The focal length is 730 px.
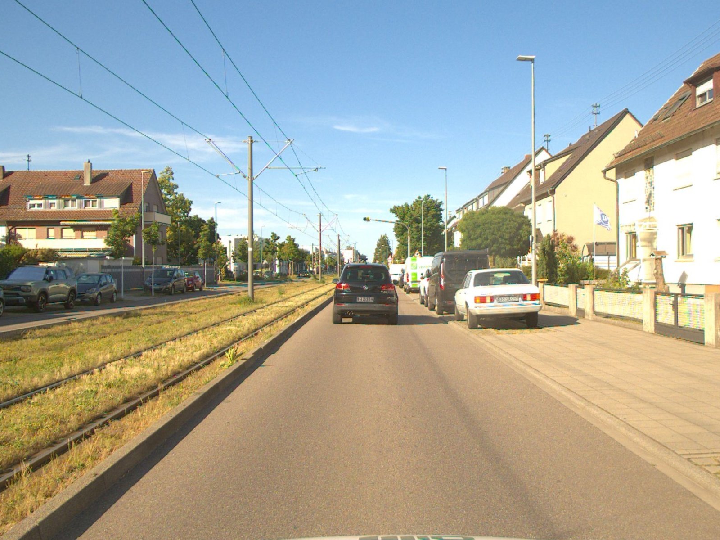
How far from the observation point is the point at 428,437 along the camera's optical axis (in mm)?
6613

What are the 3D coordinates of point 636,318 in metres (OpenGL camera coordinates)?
(7.39, -1.25, -19.27)

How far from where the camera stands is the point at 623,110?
45575 millimetres

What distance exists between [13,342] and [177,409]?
32.8 feet

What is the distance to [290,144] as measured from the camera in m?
32.8

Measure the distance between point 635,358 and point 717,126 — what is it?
16557 mm

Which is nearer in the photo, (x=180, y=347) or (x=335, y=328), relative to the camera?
(x=180, y=347)

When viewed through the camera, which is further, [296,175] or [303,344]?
[296,175]

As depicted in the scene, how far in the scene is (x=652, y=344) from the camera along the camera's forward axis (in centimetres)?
1338

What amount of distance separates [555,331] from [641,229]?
17.7m

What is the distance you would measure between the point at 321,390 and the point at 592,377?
3744mm

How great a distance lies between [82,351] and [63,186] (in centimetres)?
6989

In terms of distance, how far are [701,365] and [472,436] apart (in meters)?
5.66

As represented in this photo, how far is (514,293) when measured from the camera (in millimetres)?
17461

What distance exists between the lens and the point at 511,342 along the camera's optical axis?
47.3 ft

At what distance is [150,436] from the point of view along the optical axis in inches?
237

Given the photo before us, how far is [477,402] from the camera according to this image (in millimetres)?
8248

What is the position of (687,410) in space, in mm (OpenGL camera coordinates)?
(3388, -1389, -7446)

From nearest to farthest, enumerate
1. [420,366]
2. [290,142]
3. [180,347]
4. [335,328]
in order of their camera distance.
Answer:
[420,366] < [180,347] < [335,328] < [290,142]

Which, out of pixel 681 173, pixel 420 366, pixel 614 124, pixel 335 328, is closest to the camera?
pixel 420 366

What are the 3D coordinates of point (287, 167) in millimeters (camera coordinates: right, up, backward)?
(-3267, 4383, -32718)

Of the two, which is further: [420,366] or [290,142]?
[290,142]

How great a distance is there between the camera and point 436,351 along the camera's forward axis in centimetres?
1335
